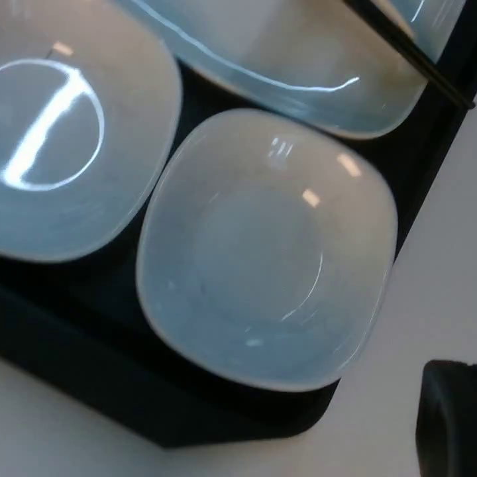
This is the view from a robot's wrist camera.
Query: Before I pick it up, is the dish at column 269, row 230 wider than 20 centimeters?
Result: no
Query: depth from camera for the dish at column 269, row 230
Answer in cm.
Result: roughly 31.2 centimeters
Query: Please report the distance between the lens and the tray at column 52, row 315. Answer in cm.
Result: roughly 26.9 centimeters
